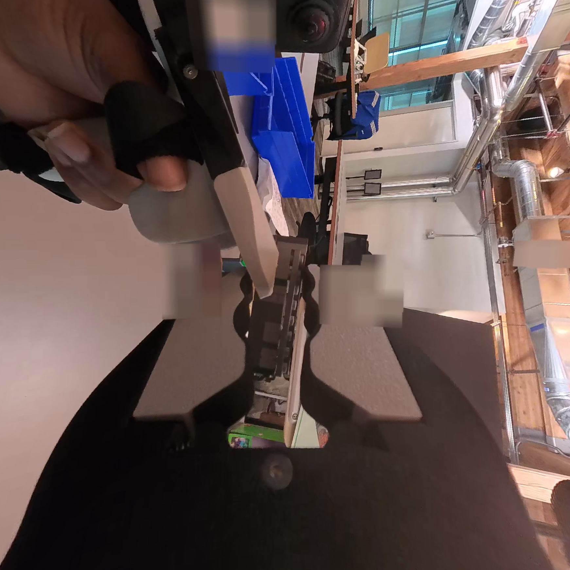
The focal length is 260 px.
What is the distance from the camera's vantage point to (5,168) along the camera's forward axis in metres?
0.20

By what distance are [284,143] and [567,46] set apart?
4.99 metres

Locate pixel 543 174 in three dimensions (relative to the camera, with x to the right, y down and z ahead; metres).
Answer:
(3.823, -1.636, 4.036)

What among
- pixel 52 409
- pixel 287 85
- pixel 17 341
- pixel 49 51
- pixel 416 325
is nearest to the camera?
pixel 49 51

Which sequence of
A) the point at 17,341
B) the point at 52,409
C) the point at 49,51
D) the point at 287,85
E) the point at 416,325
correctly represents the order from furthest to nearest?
the point at 287,85, the point at 416,325, the point at 52,409, the point at 17,341, the point at 49,51

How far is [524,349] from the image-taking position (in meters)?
4.01

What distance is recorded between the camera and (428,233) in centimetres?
495.1

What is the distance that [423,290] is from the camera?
4.63 metres

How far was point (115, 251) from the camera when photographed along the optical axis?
30.4 cm

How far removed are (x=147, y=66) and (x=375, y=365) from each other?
0.478 feet

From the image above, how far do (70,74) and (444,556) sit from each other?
0.614 feet

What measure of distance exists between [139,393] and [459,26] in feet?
23.69

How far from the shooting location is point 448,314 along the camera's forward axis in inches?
173.59

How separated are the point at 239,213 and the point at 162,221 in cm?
3.6

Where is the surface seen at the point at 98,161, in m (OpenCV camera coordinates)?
(-0.087, -0.058, 0.120)

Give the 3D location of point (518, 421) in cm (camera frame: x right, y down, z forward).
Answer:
(331.4, 193.7, 383.7)

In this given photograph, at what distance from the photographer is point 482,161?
15.134 ft

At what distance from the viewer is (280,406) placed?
2.88 m

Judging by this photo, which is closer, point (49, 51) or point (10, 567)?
point (10, 567)

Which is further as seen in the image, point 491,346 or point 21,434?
point 491,346

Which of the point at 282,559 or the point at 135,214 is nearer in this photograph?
the point at 282,559

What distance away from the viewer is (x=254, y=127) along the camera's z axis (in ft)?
2.01

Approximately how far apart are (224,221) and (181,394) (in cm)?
7.2
